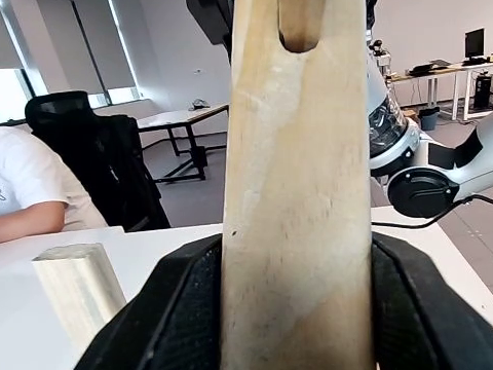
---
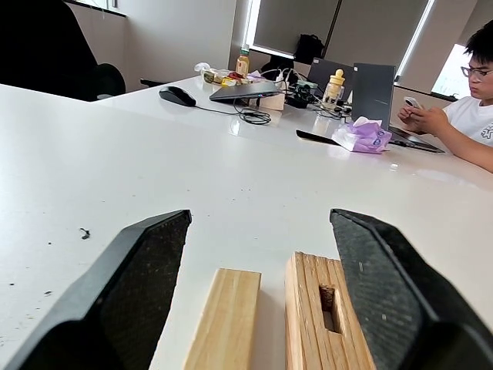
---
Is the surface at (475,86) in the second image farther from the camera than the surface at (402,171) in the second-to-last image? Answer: Yes
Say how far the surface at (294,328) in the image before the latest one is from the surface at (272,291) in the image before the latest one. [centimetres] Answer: 1.0 centimetres
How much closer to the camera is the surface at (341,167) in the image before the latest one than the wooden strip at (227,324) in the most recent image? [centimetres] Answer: 5.1 centimetres
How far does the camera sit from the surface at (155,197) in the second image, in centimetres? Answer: 24.3 centimetres
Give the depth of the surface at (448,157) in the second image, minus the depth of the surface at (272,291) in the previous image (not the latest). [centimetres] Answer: 68.8 centimetres
